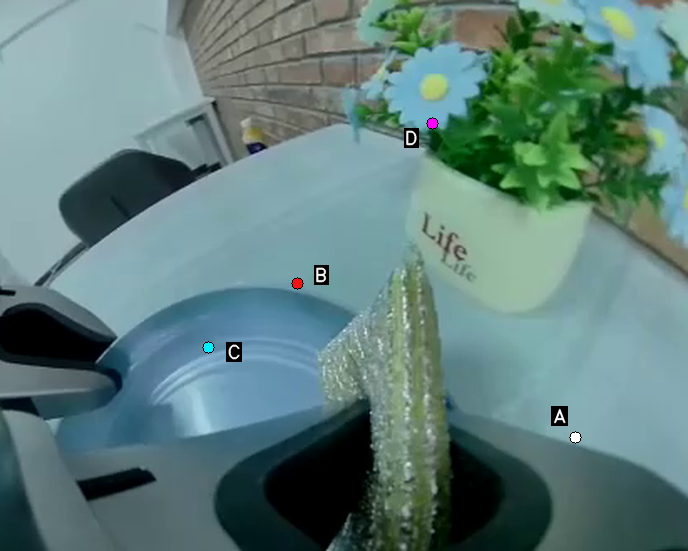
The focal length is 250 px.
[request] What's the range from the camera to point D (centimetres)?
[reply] 7.8
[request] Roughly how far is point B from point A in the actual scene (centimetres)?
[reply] 20.3
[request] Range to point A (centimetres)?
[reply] 8.5
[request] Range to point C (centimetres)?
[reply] 15.8
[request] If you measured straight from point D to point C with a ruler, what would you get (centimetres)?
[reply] 17.5
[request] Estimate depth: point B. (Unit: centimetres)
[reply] 19.2
